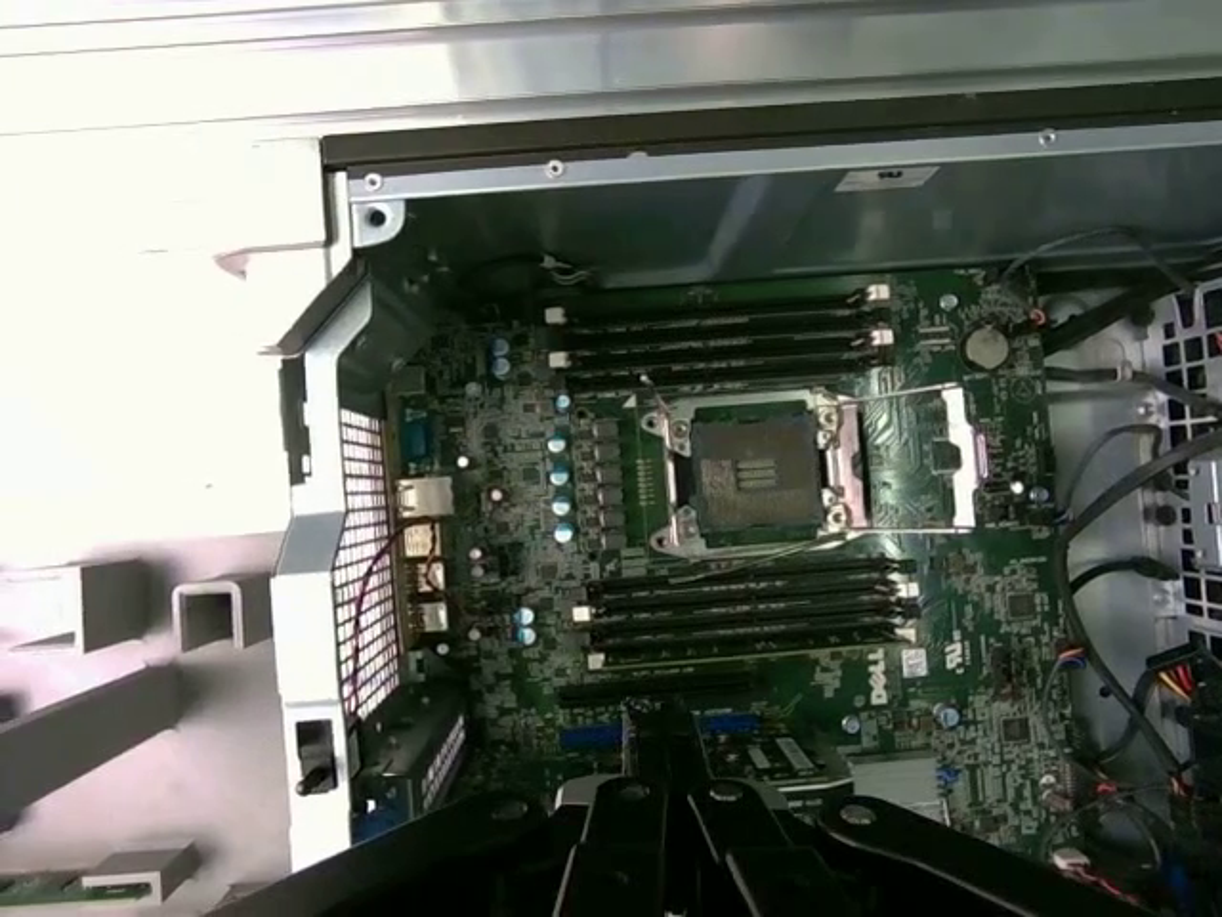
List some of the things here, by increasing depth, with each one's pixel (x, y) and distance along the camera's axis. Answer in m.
- gray rectangular bar: [44, 749], 0.276 m
- black cable: [1205, 405], 0.336 m
- green circuit board: [552, 501], 0.349 m
- black memory slot: [863, 635], 0.350 m
- black memory slot: [585, 312], 0.350 m
- black memory slot: [804, 627], 0.352 m
- black memory slot: [781, 570], 0.353 m
- black memory slot: [728, 684], 0.353 m
- black memory slot: [863, 581], 0.353 m
- green computer motherboard: [814, 514], 0.354 m
- black memory slot: [823, 367], 0.355 m
- black memory slot: [644, 335], 0.355 m
- black memory slot: [829, 342], 0.355 m

